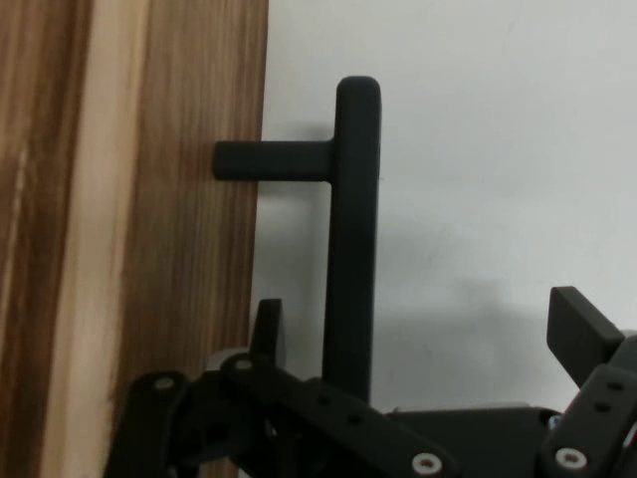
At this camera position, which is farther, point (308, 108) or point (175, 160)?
point (308, 108)

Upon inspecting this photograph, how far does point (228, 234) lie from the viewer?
0.716 ft

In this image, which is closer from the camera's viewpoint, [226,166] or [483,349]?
[226,166]

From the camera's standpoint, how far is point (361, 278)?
7.31 inches

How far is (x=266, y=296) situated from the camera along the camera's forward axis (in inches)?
9.66

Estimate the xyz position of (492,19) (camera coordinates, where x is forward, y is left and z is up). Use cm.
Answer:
(25.1, -7.2, 9.1)

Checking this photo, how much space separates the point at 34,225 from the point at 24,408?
0.042 meters

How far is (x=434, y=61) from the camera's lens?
0.253 meters

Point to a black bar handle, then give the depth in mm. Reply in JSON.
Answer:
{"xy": [355, 230], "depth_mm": 187}

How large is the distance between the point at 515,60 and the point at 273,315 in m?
0.153

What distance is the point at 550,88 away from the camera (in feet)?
0.795

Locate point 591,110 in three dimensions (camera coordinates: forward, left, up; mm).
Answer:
(238, -107, 50)

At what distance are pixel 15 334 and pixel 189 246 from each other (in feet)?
0.193

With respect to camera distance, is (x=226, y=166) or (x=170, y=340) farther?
(x=226, y=166)

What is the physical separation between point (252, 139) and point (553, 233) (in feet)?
0.407

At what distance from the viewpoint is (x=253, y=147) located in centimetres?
20.1

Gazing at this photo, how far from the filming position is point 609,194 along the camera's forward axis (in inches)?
9.10

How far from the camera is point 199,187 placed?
0.191 meters
